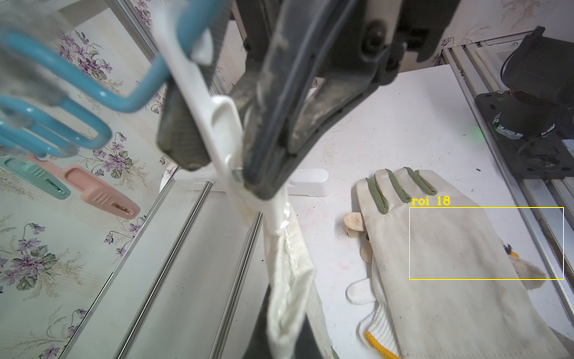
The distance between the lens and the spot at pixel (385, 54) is 8 cm.
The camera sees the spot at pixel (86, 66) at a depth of 44 cm.
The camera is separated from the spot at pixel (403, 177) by 35 cm.
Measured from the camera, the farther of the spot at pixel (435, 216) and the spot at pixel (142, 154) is the spot at pixel (142, 154).
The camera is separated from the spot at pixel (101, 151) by 47 cm.
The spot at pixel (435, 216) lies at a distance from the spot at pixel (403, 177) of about 9 cm.
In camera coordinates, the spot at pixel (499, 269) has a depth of 21 cm.
